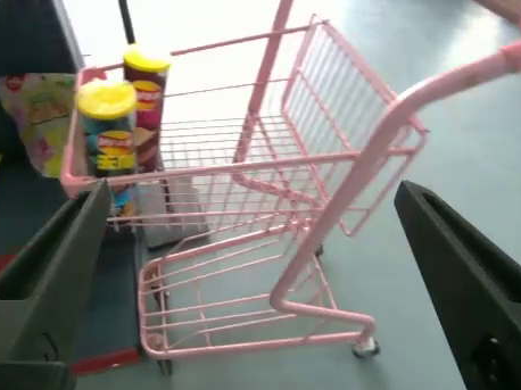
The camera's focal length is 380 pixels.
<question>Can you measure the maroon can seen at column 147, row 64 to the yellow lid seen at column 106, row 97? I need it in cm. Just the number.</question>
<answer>10.6</answer>
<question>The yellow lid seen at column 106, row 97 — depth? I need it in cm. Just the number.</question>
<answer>42.0</answer>
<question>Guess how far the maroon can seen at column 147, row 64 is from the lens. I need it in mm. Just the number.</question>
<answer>497</answer>
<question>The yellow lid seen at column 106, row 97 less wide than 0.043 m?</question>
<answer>no</answer>
